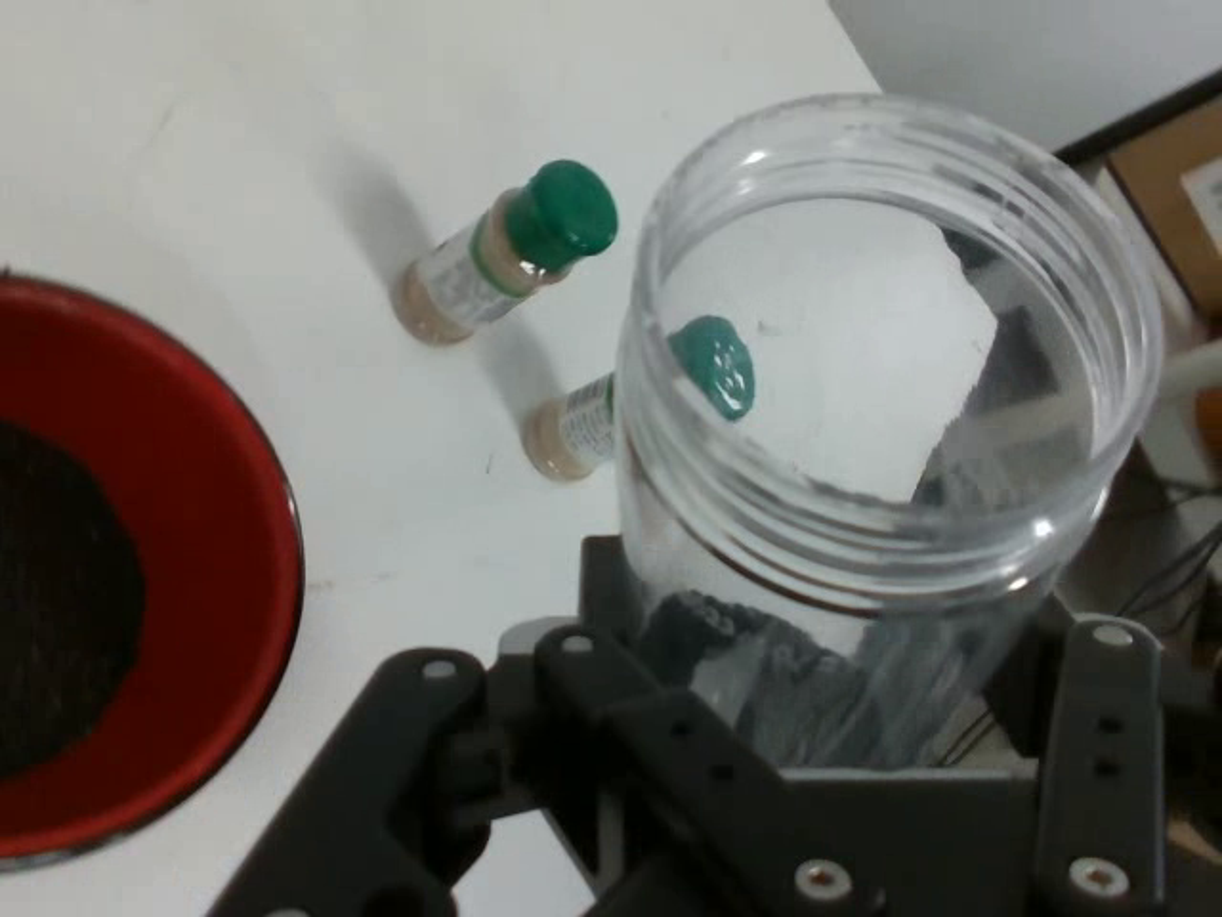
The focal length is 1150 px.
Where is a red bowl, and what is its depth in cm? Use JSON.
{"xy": [212, 631], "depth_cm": 34.4}
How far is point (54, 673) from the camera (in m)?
0.331
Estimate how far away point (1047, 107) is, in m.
0.972
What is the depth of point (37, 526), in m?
0.339
